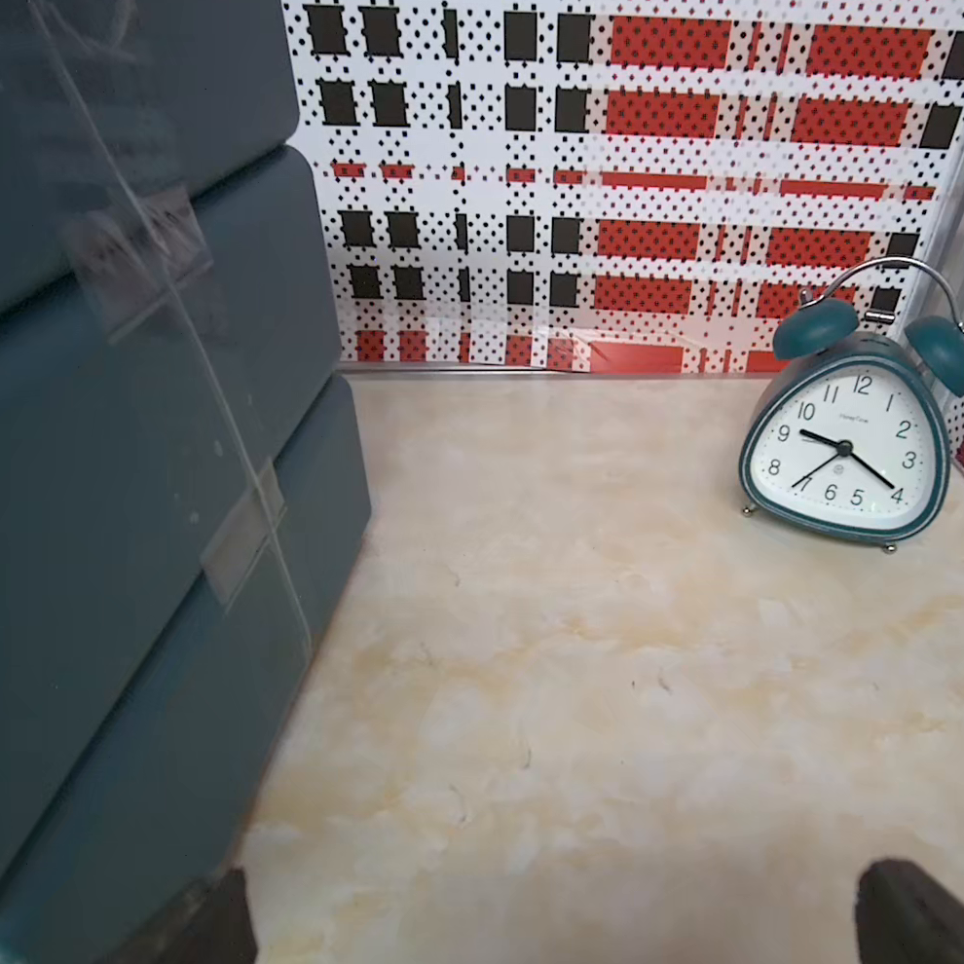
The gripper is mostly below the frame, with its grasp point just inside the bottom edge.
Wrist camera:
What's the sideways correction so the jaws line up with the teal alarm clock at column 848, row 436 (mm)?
130 millimetres right.
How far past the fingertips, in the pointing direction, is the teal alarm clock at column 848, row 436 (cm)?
21.5 centimetres.
